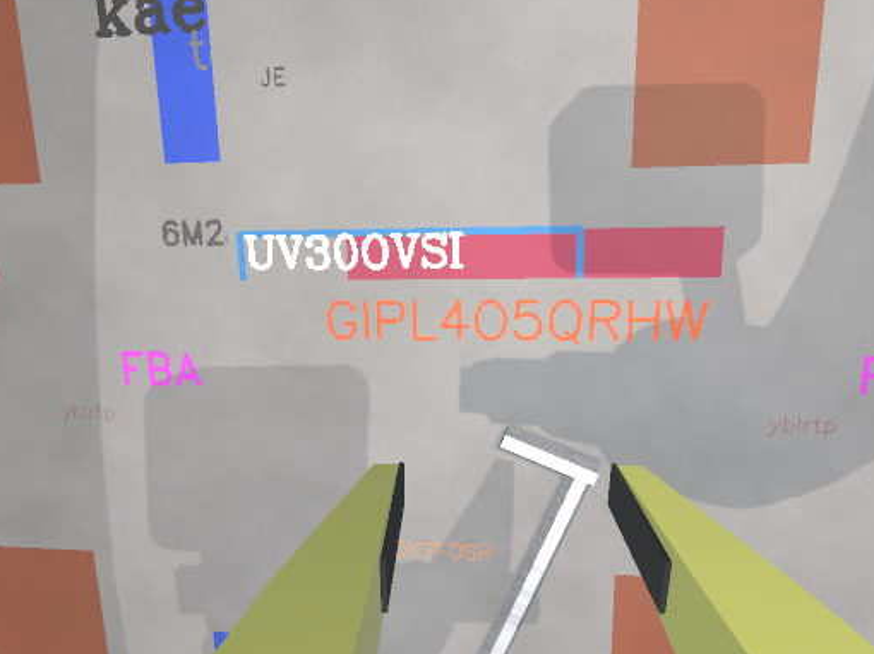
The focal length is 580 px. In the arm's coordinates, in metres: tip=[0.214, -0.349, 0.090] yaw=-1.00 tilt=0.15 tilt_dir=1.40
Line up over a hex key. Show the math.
Hex key: pixel (545, 540)
Going straight down, the gripper lands at: (512, 392)
Offset right in the picture ~ 0.011 m
Offset up in the picture ~ -0.044 m
Picture right, in the arm's axes = (cos(yaw), sin(yaw)) = (cos(-1.00), sin(-1.00)) = (0.540, -0.841)
Picture up, in the arm's axes = (-sin(yaw), cos(yaw)) = (0.841, 0.540)
Move = offset right * picture right + offset up * picture up = 0.011 * (0.540, -0.841) + (-0.044) * (0.841, 0.540) = (-0.031, -0.033) m
New position = tip + move = (0.214, -0.349) + (-0.031, -0.033) = (0.183, -0.382) m
Length of the move = sqrt((-0.031)**2 + (-0.033)**2) = 0.045 m
Lined up before moving (within 0.02 m)? 0.045 >= 0.02, so no
